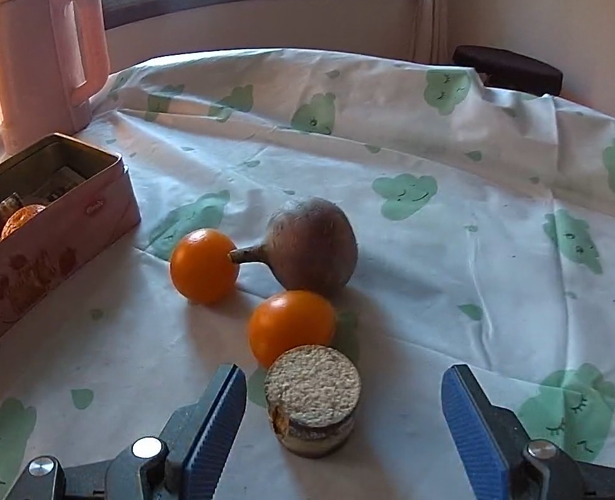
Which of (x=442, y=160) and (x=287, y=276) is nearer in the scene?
(x=287, y=276)

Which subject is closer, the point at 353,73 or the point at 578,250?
the point at 578,250

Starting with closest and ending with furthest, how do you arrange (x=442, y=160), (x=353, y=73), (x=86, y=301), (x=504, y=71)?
(x=86, y=301) < (x=442, y=160) < (x=353, y=73) < (x=504, y=71)

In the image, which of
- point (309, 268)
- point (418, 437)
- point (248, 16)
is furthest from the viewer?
point (248, 16)

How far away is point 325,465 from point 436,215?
17.2 centimetres

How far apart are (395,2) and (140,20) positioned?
1405 mm

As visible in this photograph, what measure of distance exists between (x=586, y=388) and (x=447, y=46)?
2.418 meters

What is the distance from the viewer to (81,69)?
0.405 m

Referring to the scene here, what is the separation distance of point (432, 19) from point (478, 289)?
2214mm

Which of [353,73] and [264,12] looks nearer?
[353,73]

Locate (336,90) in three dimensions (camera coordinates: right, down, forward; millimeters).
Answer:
(25, -151, 343)

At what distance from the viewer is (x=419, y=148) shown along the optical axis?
30.5cm

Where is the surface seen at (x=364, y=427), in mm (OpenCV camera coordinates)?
(21, 68, 136)

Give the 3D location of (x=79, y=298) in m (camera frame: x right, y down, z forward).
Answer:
(-0.134, 0.026, 0.196)

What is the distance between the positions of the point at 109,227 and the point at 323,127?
208 mm

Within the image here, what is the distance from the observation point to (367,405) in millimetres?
143

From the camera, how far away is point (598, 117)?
26.4 centimetres

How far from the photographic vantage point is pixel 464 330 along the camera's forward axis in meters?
0.169

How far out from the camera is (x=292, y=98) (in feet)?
1.178

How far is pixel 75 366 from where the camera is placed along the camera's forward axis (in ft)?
0.524

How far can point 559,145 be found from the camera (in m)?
0.263

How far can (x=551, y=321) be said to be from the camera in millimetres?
165

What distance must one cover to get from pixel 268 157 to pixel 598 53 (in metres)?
2.269
